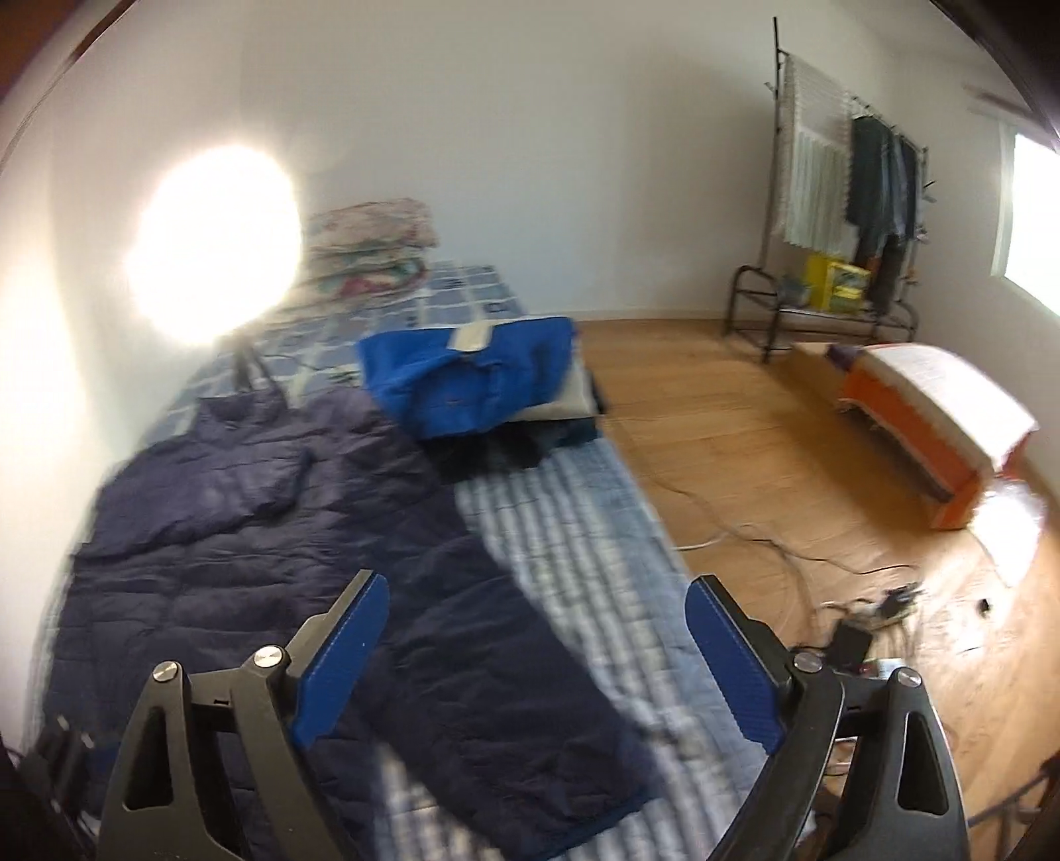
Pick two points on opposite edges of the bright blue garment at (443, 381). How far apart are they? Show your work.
Real size ~ 27.8 cm
Edges: (366, 390), (571, 368)
Size in the image = sqrt((571 - 366)**2 + (390 - 368)**2) = 206 px
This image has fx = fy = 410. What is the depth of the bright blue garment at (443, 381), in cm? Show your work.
Distance = focal length * real size / size in the image = 410 * 27.8 / 206 = 55.3 cm
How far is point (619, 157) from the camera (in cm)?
146.6
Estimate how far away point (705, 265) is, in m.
1.89
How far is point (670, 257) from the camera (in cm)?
183.2
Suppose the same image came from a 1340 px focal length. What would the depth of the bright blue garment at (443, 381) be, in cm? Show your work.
Distance = focal length * real size / size in the image = 1340 * 27.8 / 206 = 180.8 cm
